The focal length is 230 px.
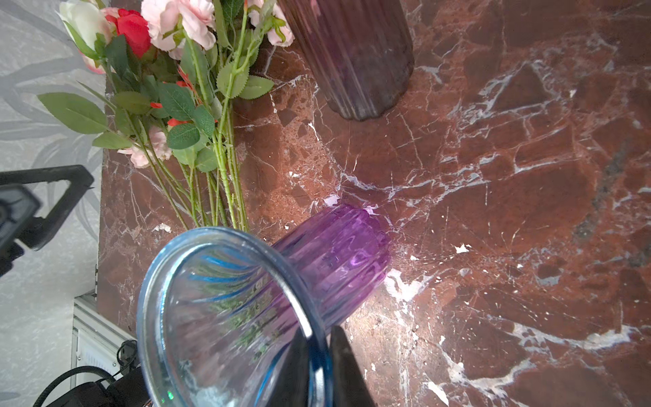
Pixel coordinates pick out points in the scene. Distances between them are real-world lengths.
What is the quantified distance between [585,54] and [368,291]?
0.293 m

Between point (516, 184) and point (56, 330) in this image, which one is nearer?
point (516, 184)

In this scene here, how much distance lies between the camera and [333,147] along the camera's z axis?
0.988 ft

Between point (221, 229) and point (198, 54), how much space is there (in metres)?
0.262

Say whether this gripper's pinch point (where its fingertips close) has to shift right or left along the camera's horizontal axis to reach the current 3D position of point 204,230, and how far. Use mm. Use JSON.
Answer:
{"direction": "left", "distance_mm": 48}

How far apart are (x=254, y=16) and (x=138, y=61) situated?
0.180 metres

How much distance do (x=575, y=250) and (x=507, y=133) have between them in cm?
11.9

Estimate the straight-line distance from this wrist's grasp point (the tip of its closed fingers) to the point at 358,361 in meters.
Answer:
0.253

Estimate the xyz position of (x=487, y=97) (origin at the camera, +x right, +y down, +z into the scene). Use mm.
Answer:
(176, -104, 236)

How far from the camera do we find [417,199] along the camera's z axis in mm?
265

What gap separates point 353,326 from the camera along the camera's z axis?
29.9 cm

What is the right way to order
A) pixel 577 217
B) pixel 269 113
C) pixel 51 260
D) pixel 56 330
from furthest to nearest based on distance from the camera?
pixel 56 330
pixel 51 260
pixel 269 113
pixel 577 217

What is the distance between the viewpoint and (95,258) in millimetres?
601

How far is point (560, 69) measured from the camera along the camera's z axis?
0.702ft

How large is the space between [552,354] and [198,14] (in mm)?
482

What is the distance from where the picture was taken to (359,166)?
0.948ft

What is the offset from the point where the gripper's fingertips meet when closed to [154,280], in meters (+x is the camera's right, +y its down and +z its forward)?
(-0.078, -0.016, 0.017)

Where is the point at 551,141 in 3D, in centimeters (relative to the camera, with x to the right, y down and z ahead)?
(22.4, -5.6, 21.8)

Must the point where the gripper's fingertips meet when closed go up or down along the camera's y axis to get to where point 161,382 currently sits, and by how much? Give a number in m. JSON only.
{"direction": "down", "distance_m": 0.033}

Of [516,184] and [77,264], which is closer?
[516,184]

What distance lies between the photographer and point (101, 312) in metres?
0.535

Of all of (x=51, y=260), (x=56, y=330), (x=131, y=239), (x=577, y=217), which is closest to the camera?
(x=577, y=217)

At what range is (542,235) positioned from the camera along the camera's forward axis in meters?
0.223

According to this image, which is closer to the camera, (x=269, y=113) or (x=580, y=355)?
(x=580, y=355)

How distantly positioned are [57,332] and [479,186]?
36.48 inches

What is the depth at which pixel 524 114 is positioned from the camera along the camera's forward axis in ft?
0.738

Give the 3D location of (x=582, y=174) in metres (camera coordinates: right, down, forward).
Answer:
(0.244, -0.027, 0.211)
